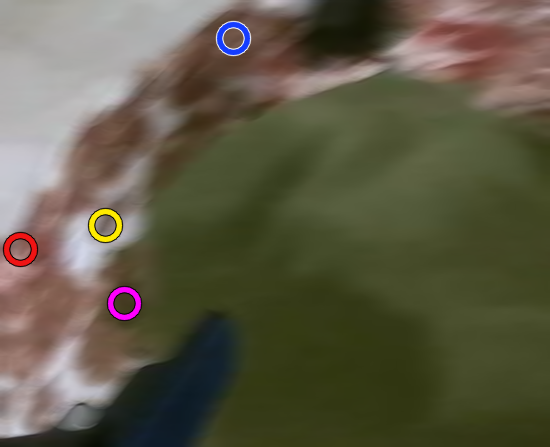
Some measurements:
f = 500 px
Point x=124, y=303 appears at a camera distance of 56.6 centimeters.
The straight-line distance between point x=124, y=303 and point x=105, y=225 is 14.9 centimeters.
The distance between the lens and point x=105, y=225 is 67.2 centimeters.
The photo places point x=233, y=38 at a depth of 69.8 centimeters.
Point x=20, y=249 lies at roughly 75.0 centimeters from the camera.
